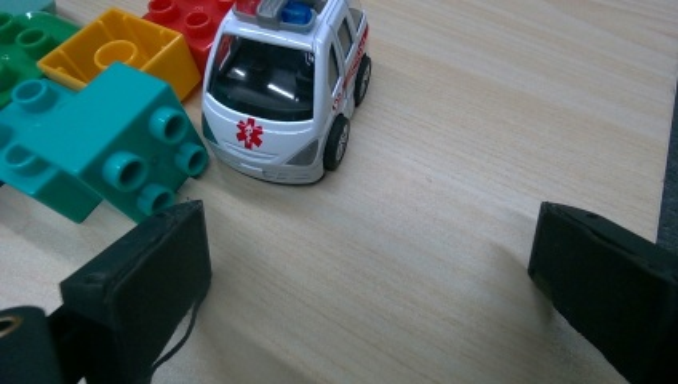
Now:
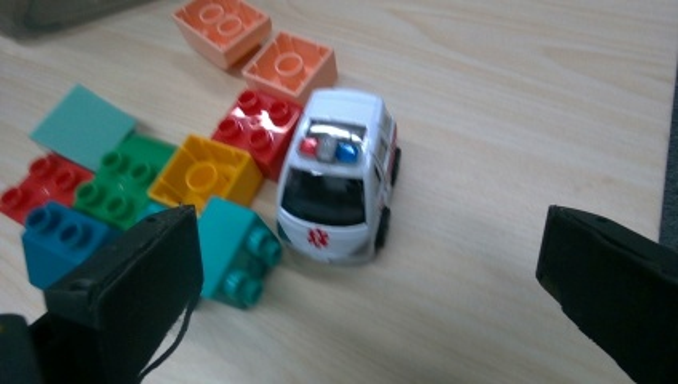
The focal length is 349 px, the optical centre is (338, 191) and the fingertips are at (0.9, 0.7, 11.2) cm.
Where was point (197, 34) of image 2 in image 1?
out of view
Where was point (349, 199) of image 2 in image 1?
[294, 83]
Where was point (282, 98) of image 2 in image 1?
out of view
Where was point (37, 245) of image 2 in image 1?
out of view
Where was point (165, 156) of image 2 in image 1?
[74, 32]
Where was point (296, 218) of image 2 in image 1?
[225, 107]
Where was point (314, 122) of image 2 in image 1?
out of view
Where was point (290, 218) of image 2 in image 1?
[217, 106]
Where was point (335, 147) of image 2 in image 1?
[282, 2]
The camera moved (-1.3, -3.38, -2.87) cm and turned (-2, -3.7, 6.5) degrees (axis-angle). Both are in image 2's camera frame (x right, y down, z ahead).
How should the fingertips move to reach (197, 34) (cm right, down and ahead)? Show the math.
Same point in image 1: out of view, so can't triangulate
Depth by eye ≈ 17.7 cm
Right of the camera = (x - centre x) * depth / focal length = (197 - 338) * 17.7 / 349 = -7.2 cm
Down from the camera = (y - centre y) * depth / focal length = (34 - 191) * 17.7 / 349 = -8.0 cm
Offset = (right, down, depth) - fingertips = (-7.2, -8.0, 17.7) - (0.9, 0.7, 11.2) = (-8.1, -8.7, 6.5) cm
Between the fingers? no
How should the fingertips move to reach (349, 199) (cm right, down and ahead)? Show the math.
Same point in image 1: (294, 83)
Lens distortion: small
With the camera's turn undone = (294, 83) rotated by (2, 3.7, -6.5) degrees = (304, 75)
Shift in y = 75 - 199 = -124 px
Pixels from centre = 75 - 191 = -116 px
Depth = (focal length * move down - pixels from centre * move ahead) / shift = (349 * (-3.38) - (-116) * (-2.87)) / (-124) = (-1179.62 - 332.92) / (-124) = -1512.54 / (-124) = 12.2 cm
Right of the camera = (x - centre x) * depth / focal length = (349 - 338) * 12.2 / 349 = 0.4 cm
Down from the camera = (y - centre y) * depth / focal length = (199 - 191) * 12.2 / 349 = 0.3 cm
Offset = (right, down, depth) - fingertips = (0.4, 0.3, 12.2) - (0.9, 0.7, 11.2) = (-0.5, -0.4, 1.0) cm
Between the fingers? maybe
